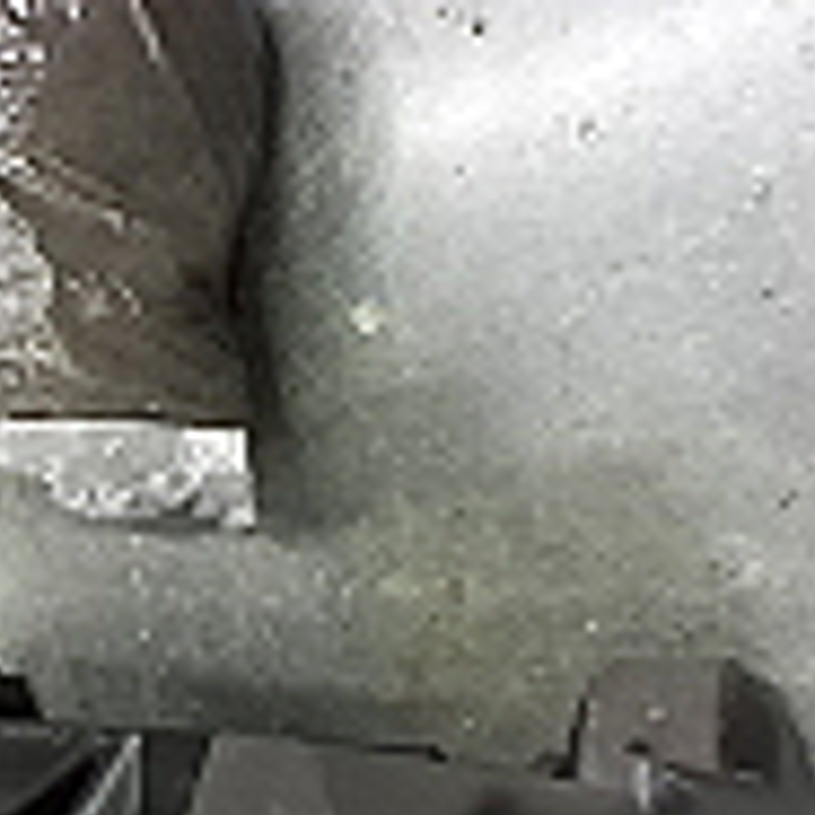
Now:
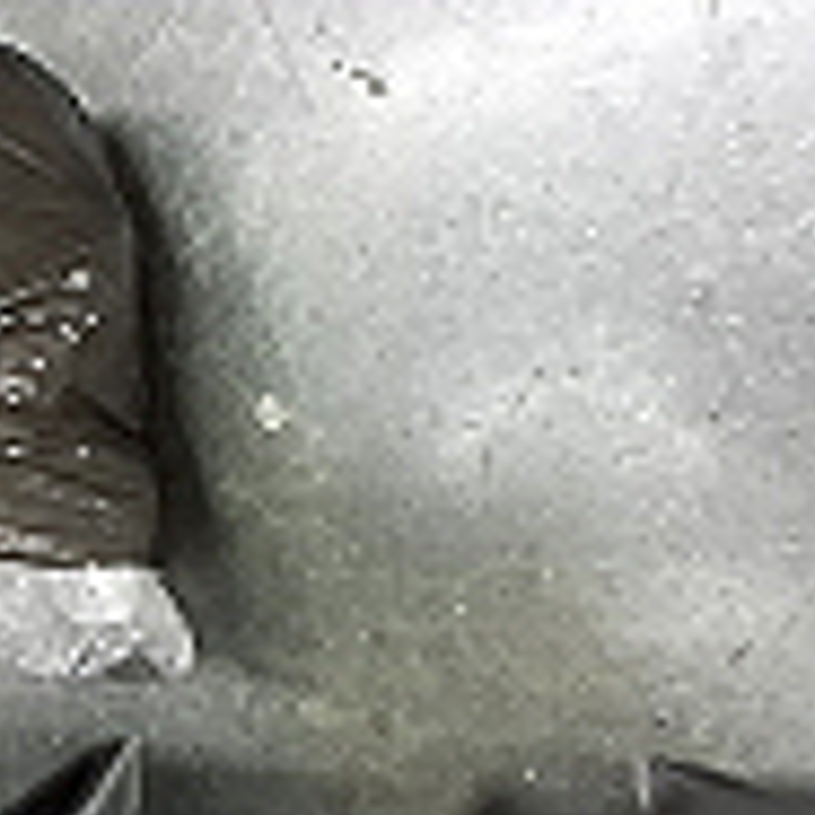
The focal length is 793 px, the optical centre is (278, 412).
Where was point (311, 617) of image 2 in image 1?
[396, 500]
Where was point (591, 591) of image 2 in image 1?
[656, 456]
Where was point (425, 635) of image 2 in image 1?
[501, 507]
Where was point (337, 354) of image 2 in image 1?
[431, 262]
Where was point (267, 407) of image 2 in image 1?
[363, 313]
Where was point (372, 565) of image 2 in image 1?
[455, 448]
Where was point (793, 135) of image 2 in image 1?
out of view
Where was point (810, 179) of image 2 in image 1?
out of view
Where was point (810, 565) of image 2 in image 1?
out of view
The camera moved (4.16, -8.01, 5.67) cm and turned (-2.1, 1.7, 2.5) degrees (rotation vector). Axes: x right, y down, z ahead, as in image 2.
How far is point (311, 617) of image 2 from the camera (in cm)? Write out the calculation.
Match in image 1: (396, 500)
Lens distortion: small
With the camera's turn undone = (396, 500) rotated by (2.1, -1.7, -2.5) degrees = (375, 466)
Shift in y = 466 - 617 = -151 px
Pixels from centre = 466 - 412 = 54 px
Depth = (focal length * move down - pixels from centre * move ahead) / shift = (793 * (-8.01) - 54 * 5.67) / (-151) = (-6351.93 - 306.18) / (-151) = -6658.11 / (-151) = 44.1 cm
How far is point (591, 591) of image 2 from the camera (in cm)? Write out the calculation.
Match in image 1: (656, 456)
Lens distortion: small
With the camera's turn undone = (656, 456) rotated by (2.1, -1.7, -2.5) degrees = (628, 411)
Shift in y = 411 - 591 = -180 px
Pixels from centre = 411 - 412 = -1 px
Depth = (focal length * move down - pixels from centre * move ahead) / shift = (793 * (-8.01) - (-1) * 5.67) / (-180) = (-6351.93 - (-5.67)) / (-180) = -6346.26 / (-180) = 35.3 cm
